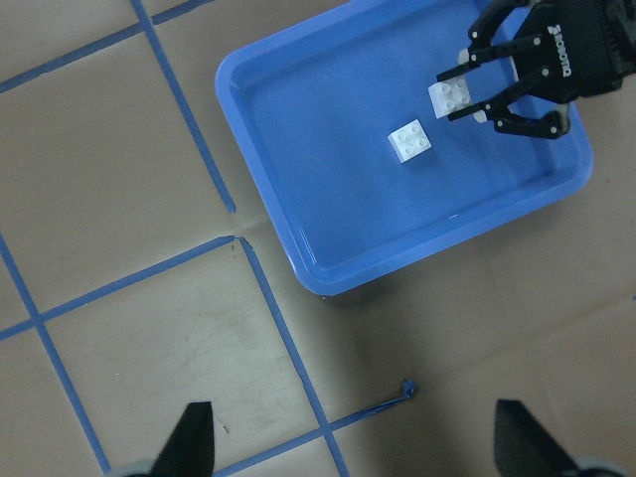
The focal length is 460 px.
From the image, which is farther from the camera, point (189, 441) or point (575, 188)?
point (575, 188)

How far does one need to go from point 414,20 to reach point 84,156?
1.248 ft

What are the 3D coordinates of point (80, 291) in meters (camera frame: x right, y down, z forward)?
(-0.258, 0.055, 0.497)

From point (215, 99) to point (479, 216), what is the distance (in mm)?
306

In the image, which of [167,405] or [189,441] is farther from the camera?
[167,405]

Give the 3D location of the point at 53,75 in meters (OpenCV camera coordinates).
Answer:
(-0.282, -0.175, 0.484)

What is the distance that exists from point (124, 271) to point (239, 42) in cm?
27.5

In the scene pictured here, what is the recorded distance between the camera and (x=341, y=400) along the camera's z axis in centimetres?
51.3

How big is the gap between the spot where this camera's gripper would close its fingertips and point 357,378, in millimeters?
366

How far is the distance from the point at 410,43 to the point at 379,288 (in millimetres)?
267

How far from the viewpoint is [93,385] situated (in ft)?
1.649

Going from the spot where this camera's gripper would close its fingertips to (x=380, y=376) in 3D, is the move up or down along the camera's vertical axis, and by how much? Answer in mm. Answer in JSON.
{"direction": "down", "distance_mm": 94}

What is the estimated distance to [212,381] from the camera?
19.96 inches

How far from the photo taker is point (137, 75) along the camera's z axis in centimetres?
48.8

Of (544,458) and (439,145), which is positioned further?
(439,145)

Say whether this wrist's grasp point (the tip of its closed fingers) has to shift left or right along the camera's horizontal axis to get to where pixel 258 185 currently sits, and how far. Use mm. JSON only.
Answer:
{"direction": "left", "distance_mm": 75}

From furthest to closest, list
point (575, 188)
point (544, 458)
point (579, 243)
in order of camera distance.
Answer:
point (579, 243)
point (575, 188)
point (544, 458)

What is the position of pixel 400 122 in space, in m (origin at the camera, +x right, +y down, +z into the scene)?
(0.087, -0.127, 0.498)

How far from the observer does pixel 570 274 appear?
1.686 feet

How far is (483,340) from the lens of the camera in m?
0.515

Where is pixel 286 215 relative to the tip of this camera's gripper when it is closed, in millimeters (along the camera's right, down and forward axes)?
(-48, -84, 321)

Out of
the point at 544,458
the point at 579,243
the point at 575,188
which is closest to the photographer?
the point at 544,458

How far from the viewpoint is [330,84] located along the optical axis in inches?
19.42

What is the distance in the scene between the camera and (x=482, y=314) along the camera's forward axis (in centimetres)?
51.3

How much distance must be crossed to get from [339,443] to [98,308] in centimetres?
30.3

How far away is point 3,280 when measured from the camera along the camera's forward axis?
1.619 ft

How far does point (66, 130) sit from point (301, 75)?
257 mm
